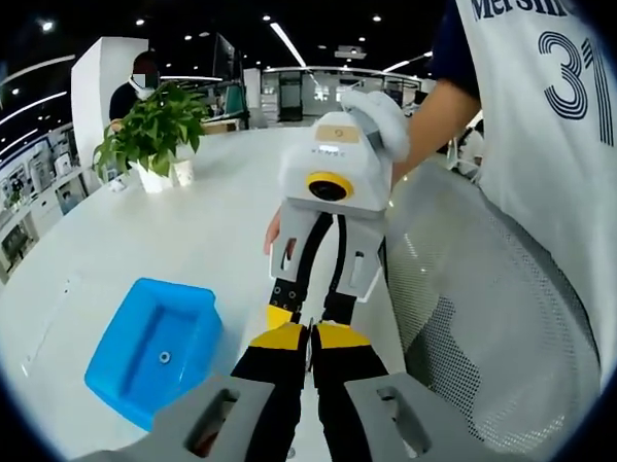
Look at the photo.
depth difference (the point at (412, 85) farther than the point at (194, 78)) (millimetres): 705
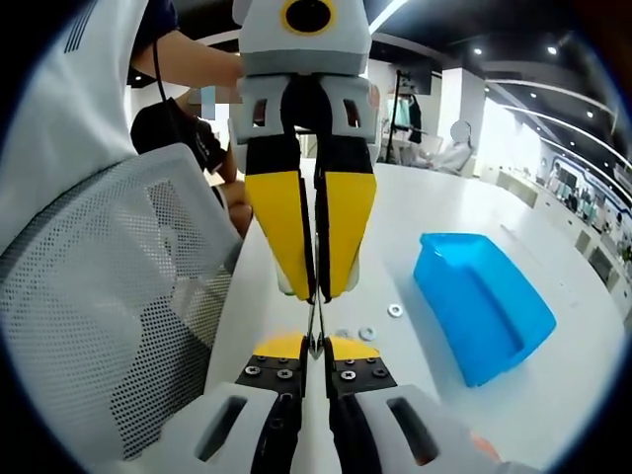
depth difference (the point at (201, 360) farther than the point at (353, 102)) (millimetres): 48
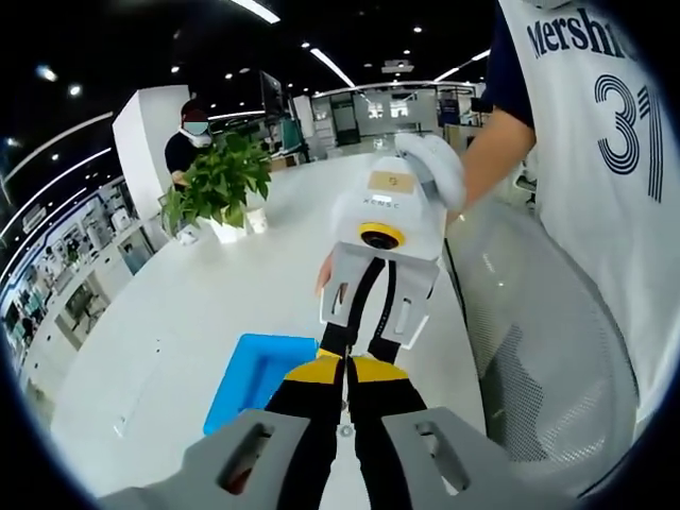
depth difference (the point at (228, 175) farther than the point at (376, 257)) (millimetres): 362
